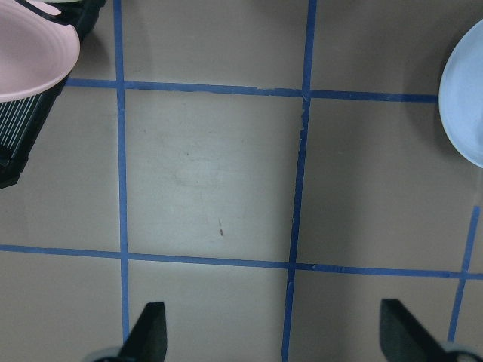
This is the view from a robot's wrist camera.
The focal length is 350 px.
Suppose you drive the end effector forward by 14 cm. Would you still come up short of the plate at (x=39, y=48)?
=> Yes
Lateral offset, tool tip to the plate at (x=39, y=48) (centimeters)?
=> Left by 25.1 cm
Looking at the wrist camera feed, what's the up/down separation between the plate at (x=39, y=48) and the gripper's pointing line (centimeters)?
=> Up by 18.4 cm
